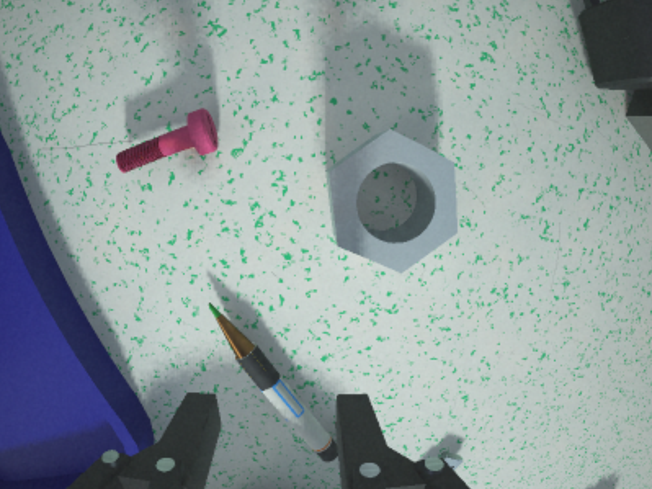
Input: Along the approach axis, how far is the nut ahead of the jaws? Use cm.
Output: About 2.6 cm along the axis.
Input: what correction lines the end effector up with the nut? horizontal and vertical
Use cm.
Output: You'd go 4.8 cm right and 5.5 cm up.
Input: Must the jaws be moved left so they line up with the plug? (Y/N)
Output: N
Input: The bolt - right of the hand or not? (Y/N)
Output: N
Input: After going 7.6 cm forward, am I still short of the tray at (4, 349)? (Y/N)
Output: N
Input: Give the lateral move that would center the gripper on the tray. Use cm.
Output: From here, 14.9 cm left.
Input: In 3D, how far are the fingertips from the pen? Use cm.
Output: The gap is 3.2 cm.
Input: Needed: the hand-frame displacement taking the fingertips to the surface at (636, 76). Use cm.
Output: Shift 12.4 cm right, 11.5 cm up and 0.7 cm forward.
